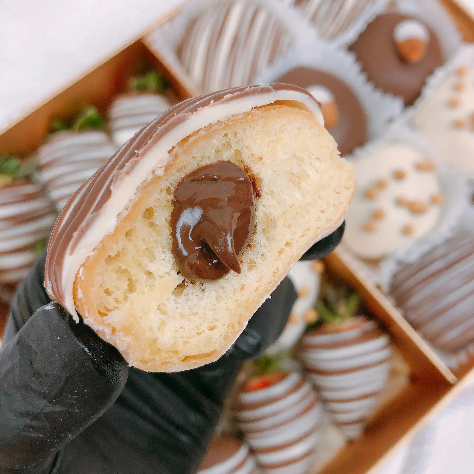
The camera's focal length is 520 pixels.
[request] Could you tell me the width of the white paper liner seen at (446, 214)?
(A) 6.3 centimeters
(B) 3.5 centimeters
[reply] A
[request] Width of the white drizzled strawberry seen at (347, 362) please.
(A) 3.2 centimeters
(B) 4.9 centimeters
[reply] A
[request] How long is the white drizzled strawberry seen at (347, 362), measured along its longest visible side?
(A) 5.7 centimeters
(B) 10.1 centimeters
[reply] A
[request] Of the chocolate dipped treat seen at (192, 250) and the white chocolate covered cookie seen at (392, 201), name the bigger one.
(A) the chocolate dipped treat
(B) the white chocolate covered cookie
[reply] A
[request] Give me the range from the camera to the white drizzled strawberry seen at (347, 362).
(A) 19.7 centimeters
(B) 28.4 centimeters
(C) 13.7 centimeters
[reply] A
